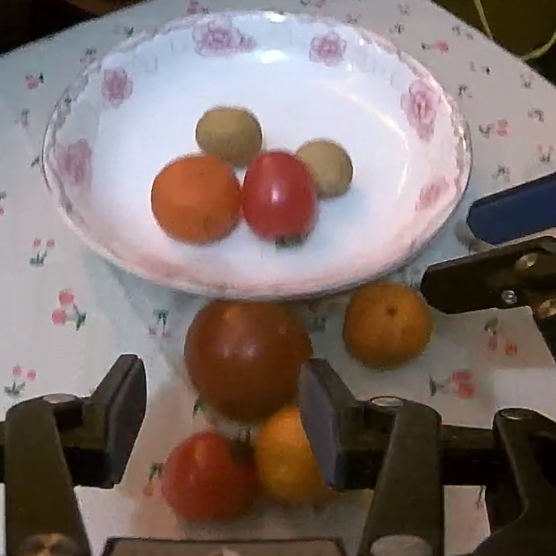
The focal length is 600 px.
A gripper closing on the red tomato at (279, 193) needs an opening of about 3 centimeters.
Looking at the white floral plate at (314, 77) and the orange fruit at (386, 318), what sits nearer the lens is the orange fruit.
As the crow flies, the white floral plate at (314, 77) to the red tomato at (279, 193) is 11 centimeters.
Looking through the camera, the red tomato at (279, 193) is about 23 centimeters away.
